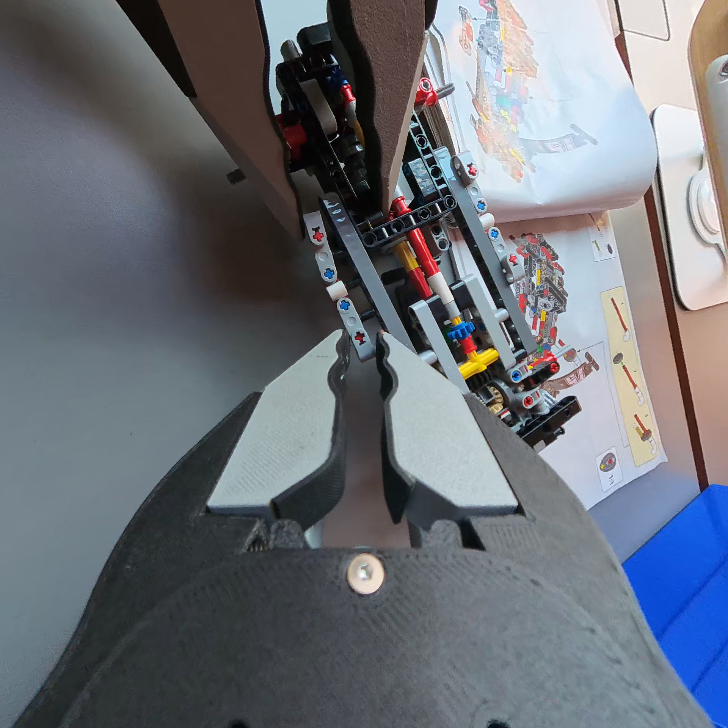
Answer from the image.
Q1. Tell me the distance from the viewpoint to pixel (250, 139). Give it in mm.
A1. approximately 105 millimeters

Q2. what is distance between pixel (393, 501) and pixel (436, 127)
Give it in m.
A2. approximately 0.229 meters

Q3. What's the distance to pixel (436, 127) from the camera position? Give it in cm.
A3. approximately 20.0 centimeters

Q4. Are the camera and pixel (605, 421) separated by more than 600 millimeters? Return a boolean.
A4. false

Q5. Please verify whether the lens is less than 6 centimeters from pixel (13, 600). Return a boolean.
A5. false

